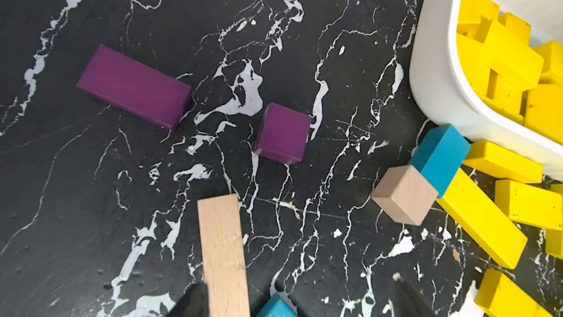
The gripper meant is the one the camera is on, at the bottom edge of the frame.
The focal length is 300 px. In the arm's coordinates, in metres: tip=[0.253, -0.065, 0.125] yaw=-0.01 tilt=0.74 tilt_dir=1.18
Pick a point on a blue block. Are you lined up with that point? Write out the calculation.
Blue block: pixel (442, 150)
Where the gripper would land if it went straight down: (249, 245)
Error right in the picture ≈ 0.138 m
Error up in the picture ≈ 0.060 m
Picture right, in the arm's axes = (cos(yaw), sin(yaw)) = (cos(-0.01), sin(-0.01)) = (1.000, -0.010)
Picture up, in the arm's axes = (-sin(yaw), cos(yaw)) = (0.010, 1.000)
Move = error right × picture right + error up × picture up = 0.138 × (1.000, -0.010) + 0.060 × (0.010, 1.000) = (0.139, 0.059) m
Target = tip + move = (0.253, -0.065) + (0.139, 0.059) = (0.392, -0.006) m
Distance to move = √(0.139² + 0.059²) = 0.151 m
Lined up (within 0.02 m)? 0.151 ≥ 0.02, so no
